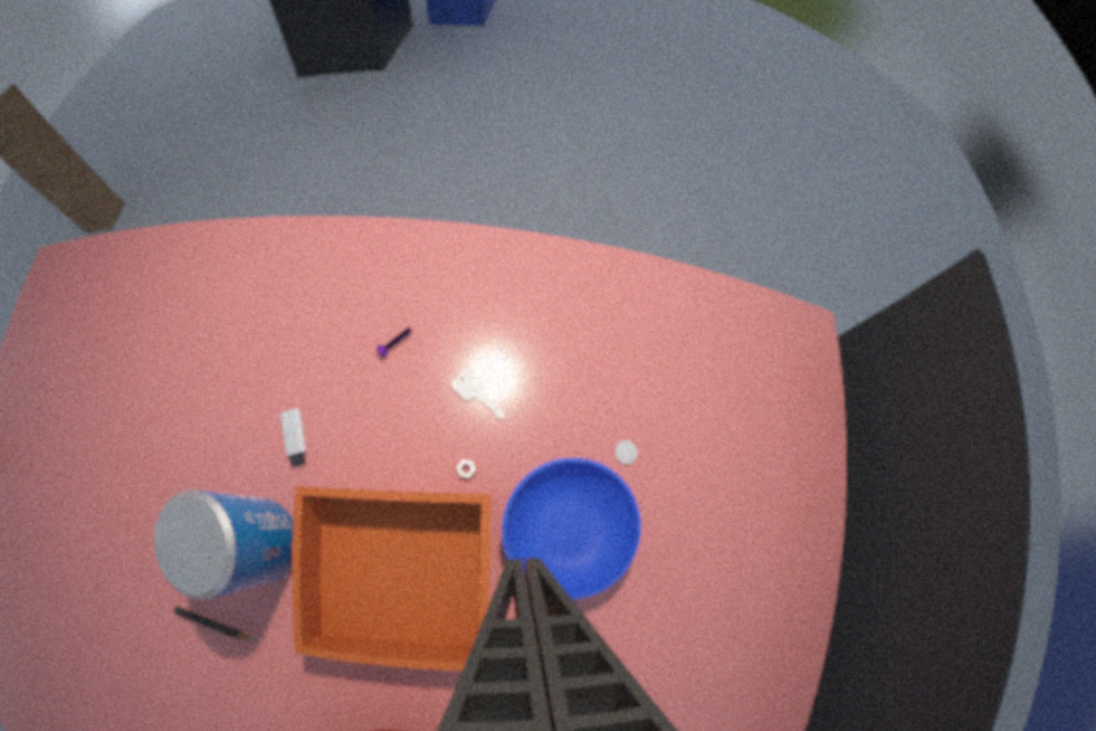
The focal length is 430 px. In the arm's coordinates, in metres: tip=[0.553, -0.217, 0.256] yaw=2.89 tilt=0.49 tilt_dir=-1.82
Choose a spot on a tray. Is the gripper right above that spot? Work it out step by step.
Tray: pixel (389, 576)
Going straight down, the gripper lands at: (497, 533)
Gap right in the image ≈ -0.088 m
Gap up in the image ≈ -0.034 m
Image right, in the arm's axes = (cos(yaw), sin(yaw)) = (cos(2.89), sin(2.89)) = (-0.969, 0.249)
Image up, in the arm's axes = (-sin(yaw), cos(yaw)) = (-0.249, -0.969)
Move = gap right × image right + gap up × image up = -0.088 × (-0.969, 0.249) + (-0.034) × (-0.249, -0.969) = (0.094, 0.011) m
Target = tip + move = (0.553, -0.217) + (0.094, 0.011) = (0.647, -0.206) m
Length of the move = √(0.094² + 0.011²) = 0.095 m
Lined up (within 0.02 m)? 0.095 ≥ 0.02, so no
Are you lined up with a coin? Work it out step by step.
Coin: pixel (625, 453)
Going straight down, the gripper lands at: (497, 533)
Gap right in the image ≈ 0.110 m
Gap up in the image ≈ 0.062 m
Image right, in the arm's axes = (cos(yaw), sin(yaw)) = (cos(2.89), sin(2.89)) = (-0.969, 0.249)
Image up, in the arm's axes = (-sin(yaw), cos(yaw)) = (-0.249, -0.969)
Move = gap right × image right + gap up × image up = 0.110 × (-0.969, 0.249) + 0.062 × (-0.249, -0.969) = (-0.122, -0.033) m
Target = tip + move = (0.553, -0.217) + (-0.122, -0.033) = (0.431, -0.250) m
Length of the move = √((-0.122)² + (-0.033)²) = 0.126 m
Lined up (within 0.02 m)? 0.126 ≥ 0.02, so no
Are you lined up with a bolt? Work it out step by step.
Bolt: pixel (398, 337)
Going straight down, the gripper lands at: (497, 533)
Gap right in the image ≈ -0.081 m
Gap up in the image ≈ 0.166 m
Image right, in the arm's axes = (cos(yaw), sin(yaw)) = (cos(2.89), sin(2.89)) = (-0.969, 0.249)
Image up, in the arm's axes = (-sin(yaw), cos(yaw)) = (-0.249, -0.969)
Move = gap right × image right + gap up × image up = -0.081 × (-0.969, 0.249) + 0.166 × (-0.249, -0.969) = (0.037, -0.181) m
Target = tip + move = (0.553, -0.217) + (0.037, -0.181) = (0.590, -0.398) m
Length of the move = √(0.037² + (-0.181)²) = 0.185 m
Lined up (within 0.02 m)? 0.185 ≥ 0.02, so no
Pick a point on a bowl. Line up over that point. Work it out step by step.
Bowl: pixel (573, 524)
Going straight down, the gripper lands at: (497, 533)
Gap right in the image ≈ 0.062 m
Gap up in the image ≈ 0.006 m
Image right, in the arm's axes = (cos(yaw), sin(yaw)) = (cos(2.89), sin(2.89)) = (-0.969, 0.249)
Image up, in the arm's axes = (-sin(yaw), cos(yaw)) = (-0.249, -0.969)
Move = gap right × image right + gap up × image up = 0.062 × (-0.969, 0.249) + 0.006 × (-0.249, -0.969) = (-0.062, 0.010) m
Target = tip + move = (0.553, -0.217) + (-0.062, 0.010) = (0.491, -0.207) m
Length of the move = √((-0.062)² + 0.010²) = 0.063 m
Already lined up (within 0.02 m)? 0.063 ≥ 0.02, so no
